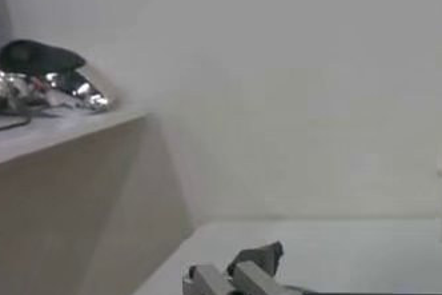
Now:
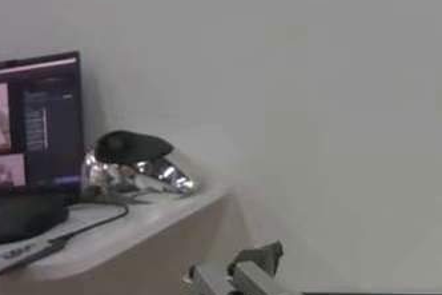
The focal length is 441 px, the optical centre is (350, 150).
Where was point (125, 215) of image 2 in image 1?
[27, 124]
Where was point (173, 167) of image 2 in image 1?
[87, 83]
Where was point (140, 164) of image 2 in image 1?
[49, 77]
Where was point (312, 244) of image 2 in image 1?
[232, 169]
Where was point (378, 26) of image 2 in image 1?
out of view
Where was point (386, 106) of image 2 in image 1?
[311, 34]
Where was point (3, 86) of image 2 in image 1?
out of view
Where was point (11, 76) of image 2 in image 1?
out of view
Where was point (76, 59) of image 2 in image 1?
out of view
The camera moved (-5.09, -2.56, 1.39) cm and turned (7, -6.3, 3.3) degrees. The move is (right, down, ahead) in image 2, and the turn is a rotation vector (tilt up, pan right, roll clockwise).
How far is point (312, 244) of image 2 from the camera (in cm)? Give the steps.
In image 1: (232, 169)
Lens distortion: small
Corrected for the turn = (232, 169) rotated by (-7, 6.3, -3.3) degrees = (284, 228)
Parallax in x = 284 − 312 = -28 px
Pixels from centre = 284 − 350 = -66 px
Depth = (focal length × move right − pixels from centre × move ahead) / parallax = (441 × (-5.09) − (-66) × 1.39) / (-28) = (-2244.69 − (-91.74)) / (-28) = -2152.95 / (-28) = 76.9 cm
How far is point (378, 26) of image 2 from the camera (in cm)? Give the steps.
In image 1: out of view, so can't triangulate
Estimated depth ≈ 70.8 cm
